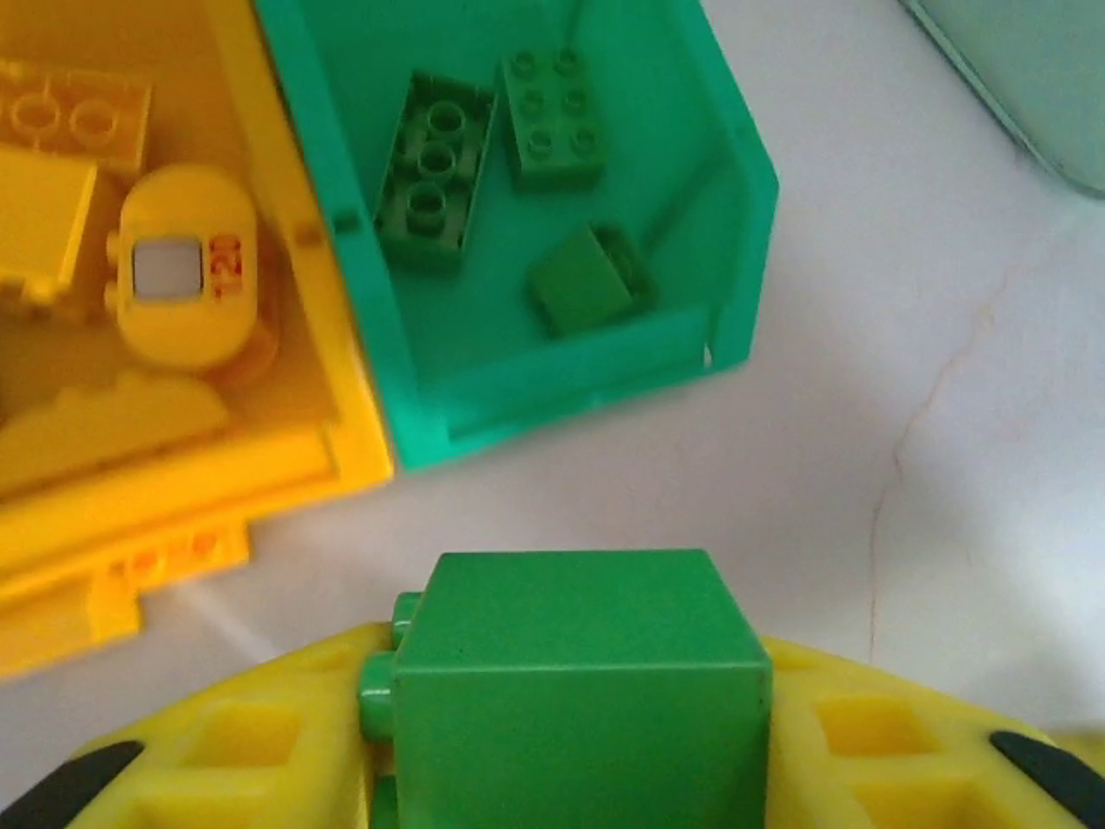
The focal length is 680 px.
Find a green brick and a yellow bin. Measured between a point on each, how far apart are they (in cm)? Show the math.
Green brick: pixel (570, 689), depth ≈ 6.7 cm
Yellow bin: pixel (140, 465), depth ≈ 17.9 cm
Gap across the image ≈ 11.2 cm
Depth gap = 17.9 - 6.7 = 11.2 cm
Straight-line distance = √(gap across the image² + depth gap²) = √(11.2² + 11.2²) = 15.8 cm
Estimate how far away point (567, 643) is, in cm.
7.1
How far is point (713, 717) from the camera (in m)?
0.068
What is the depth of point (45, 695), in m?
0.203
